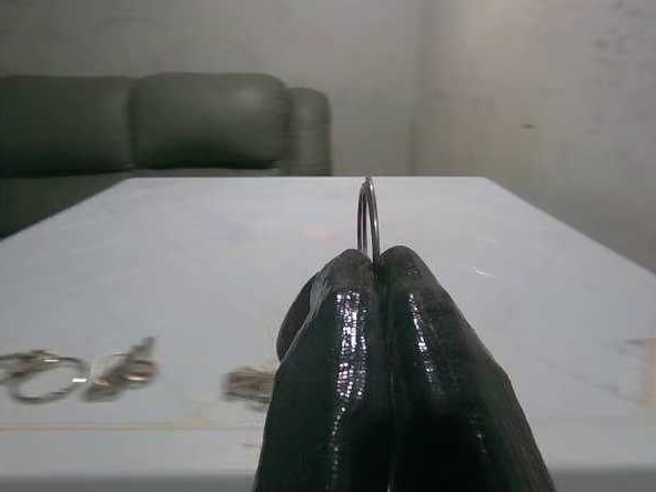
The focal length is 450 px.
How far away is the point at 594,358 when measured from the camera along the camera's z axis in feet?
1.089

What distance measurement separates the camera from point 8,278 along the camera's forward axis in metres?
0.453

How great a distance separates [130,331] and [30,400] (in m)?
0.086

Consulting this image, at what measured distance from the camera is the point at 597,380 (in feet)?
1.006

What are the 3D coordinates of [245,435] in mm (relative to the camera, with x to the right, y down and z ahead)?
(-46, 107, 256)

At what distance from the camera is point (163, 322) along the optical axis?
0.370 meters

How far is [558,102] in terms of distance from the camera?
2.779 ft

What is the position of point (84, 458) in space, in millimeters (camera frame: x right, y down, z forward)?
(-129, 112, 240)

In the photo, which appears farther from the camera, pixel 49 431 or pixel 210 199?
pixel 210 199

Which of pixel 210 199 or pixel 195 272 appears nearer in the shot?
pixel 195 272

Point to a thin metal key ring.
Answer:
(366, 217)

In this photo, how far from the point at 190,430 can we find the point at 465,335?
23.5 centimetres

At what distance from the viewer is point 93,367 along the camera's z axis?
31.1 cm

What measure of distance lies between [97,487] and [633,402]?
319 mm

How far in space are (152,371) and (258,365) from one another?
0.070 m

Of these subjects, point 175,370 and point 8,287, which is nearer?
point 175,370

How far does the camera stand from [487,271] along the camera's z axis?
47.9 centimetres

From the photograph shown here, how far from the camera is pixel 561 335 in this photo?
0.359 metres
